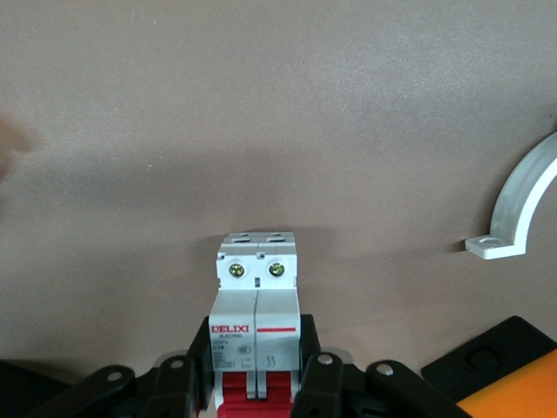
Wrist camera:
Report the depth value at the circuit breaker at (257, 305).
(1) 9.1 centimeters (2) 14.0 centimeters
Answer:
(2) 14.0 centimeters
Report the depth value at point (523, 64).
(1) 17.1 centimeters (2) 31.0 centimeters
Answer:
(1) 17.1 centimeters
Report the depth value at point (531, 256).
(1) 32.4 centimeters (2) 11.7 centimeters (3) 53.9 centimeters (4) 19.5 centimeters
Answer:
(4) 19.5 centimeters
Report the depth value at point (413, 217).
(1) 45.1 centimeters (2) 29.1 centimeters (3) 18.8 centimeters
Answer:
(3) 18.8 centimeters
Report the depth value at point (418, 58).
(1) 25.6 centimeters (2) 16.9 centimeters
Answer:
(2) 16.9 centimeters
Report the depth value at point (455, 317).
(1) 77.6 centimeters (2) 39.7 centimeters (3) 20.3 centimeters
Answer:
(3) 20.3 centimeters
